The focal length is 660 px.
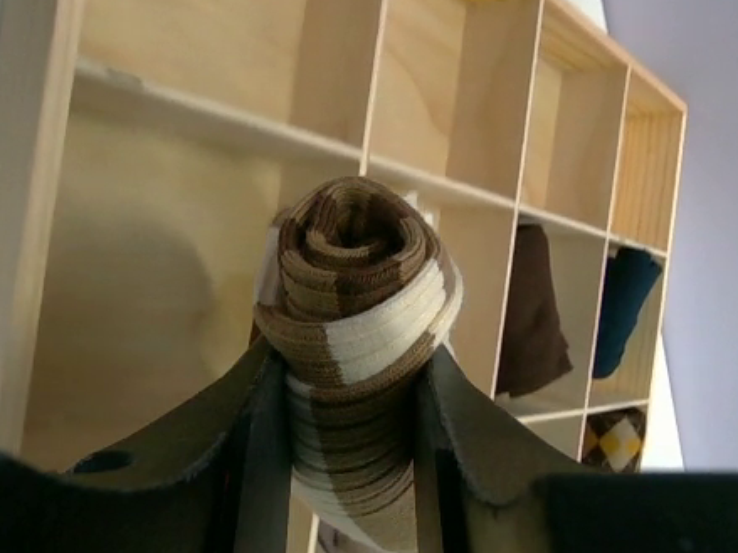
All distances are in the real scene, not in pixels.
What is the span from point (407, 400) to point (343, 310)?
0.021 m

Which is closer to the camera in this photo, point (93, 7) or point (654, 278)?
point (93, 7)

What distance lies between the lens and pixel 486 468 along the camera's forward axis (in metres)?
0.073

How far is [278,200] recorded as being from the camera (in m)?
0.271

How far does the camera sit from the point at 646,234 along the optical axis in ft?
1.596

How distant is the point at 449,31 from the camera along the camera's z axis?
1.118ft

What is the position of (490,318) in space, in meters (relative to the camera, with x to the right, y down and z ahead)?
(0.059, 0.021, 0.323)

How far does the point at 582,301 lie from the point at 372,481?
0.312 m

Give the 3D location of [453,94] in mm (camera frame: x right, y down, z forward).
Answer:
(45, -97, 348)

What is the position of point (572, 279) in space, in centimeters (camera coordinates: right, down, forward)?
(12.8, 0.2, 41.2)

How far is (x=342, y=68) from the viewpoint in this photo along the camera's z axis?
25.3cm

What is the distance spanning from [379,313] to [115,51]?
0.163 metres

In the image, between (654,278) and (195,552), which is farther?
(654,278)

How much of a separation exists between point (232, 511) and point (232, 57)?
0.212m

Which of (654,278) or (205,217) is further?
(654,278)

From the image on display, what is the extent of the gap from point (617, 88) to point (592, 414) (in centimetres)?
21.2

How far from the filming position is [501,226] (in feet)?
1.056

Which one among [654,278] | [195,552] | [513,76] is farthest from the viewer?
[654,278]

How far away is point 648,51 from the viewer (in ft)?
1.551

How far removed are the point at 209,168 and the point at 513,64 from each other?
16.9 centimetres

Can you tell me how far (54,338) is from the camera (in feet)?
0.711

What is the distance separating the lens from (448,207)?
33.0cm

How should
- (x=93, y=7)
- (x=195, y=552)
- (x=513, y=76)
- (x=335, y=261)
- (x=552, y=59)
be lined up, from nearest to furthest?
(x=195, y=552) < (x=335, y=261) < (x=93, y=7) < (x=513, y=76) < (x=552, y=59)
